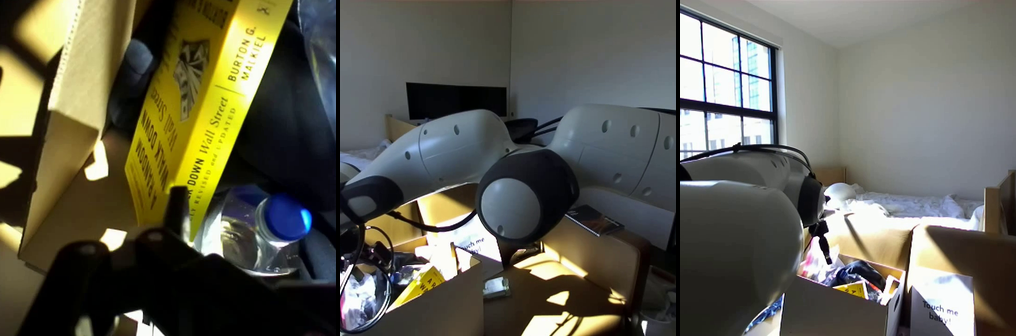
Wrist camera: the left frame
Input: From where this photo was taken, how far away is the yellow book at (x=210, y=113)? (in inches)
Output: 9.2 inches.
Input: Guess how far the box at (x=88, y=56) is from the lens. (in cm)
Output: 21.5 centimetres.
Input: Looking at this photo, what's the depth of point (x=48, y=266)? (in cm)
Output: 37.1 centimetres.
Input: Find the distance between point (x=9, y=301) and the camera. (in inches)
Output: 33.1 inches.
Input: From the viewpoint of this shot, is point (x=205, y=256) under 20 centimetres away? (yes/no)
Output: Yes.
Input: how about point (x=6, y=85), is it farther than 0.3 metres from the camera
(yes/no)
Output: Yes.
